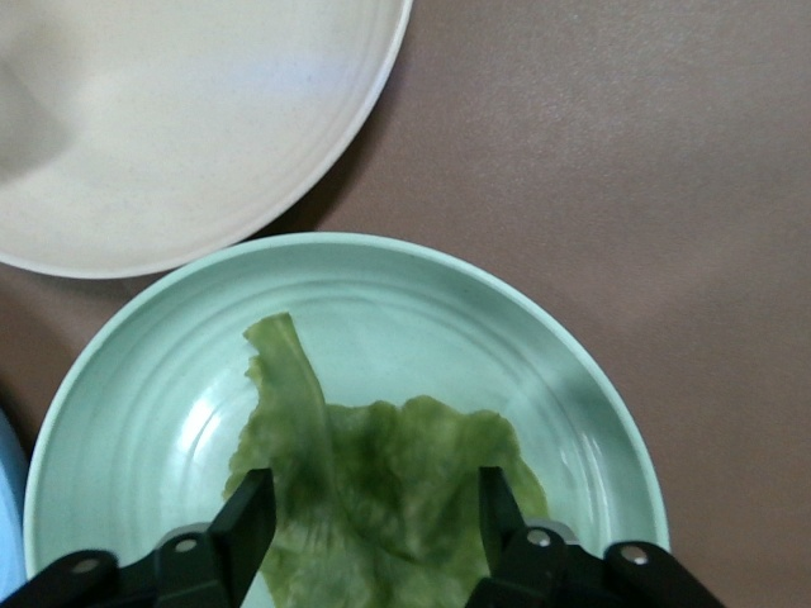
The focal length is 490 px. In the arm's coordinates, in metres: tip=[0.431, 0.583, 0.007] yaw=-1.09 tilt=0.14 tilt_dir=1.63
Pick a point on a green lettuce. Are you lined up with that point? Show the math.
Green lettuce: at (380, 470)
Going straight down, the gripper lands at: (376, 484)
Gap right in the image ~ 0.001 m
Gap up in the image ~ 0.005 m
Image right, in the arm's axes = (cos(yaw), sin(yaw)) = (cos(-1.09), sin(-1.09)) = (0.462, -0.887)
Image up, in the arm's axes = (-sin(yaw), cos(yaw)) = (0.887, 0.462)
Move = gap right * image right + gap up * image up = 0.001 * (0.462, -0.887) + 0.005 * (0.887, 0.462) = (0.005, 0.001) m
Target = tip + move = (0.431, 0.583) + (0.005, 0.001) = (0.436, 0.584) m
Length of the move = sqrt(0.005**2 + 0.001**2) = 0.005 m
Lined up (within 0.02 m)? 0.005 < 0.02, so yes
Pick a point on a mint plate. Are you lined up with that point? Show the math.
Mint plate: at (444, 304)
Going straight down, the gripper lands at: (376, 484)
Gap right in the image ~ 0.023 m
Gap up in the image ~ 0.060 m
Image right, in the arm's axes = (cos(yaw), sin(yaw)) = (cos(-1.09), sin(-1.09)) = (0.462, -0.887)
Image up, in the arm's axes = (-sin(yaw), cos(yaw)) = (0.887, 0.462)
Move = gap right * image right + gap up * image up = 0.023 * (0.462, -0.887) + 0.060 * (0.887, 0.462) = (0.064, 0.007) m
Target = tip + move = (0.431, 0.583) + (0.064, 0.007) = (0.495, 0.590) m
Length of the move = sqrt(0.064**2 + 0.007**2) = 0.064 m
Lined up (within 0.02 m)? 0.064 >= 0.02, so no
